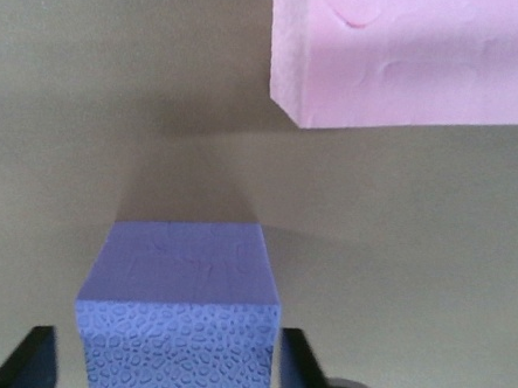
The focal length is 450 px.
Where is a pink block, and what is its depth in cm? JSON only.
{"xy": [419, 14], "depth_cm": 10.1}
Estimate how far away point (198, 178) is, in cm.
17.7
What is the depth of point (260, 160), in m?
0.174
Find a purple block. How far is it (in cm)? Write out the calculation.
Pixel: (177, 305)
Endpoints: (81, 335), (274, 341)
Apparent size = √((274 - 81)² + (341 - 335)²) = 193 px
Physical size ≈ 5.7 cm
Depth = focal length · physical size / apparent size = 450 · 5.7 / 193 = 13.3 cm
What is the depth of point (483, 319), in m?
0.195
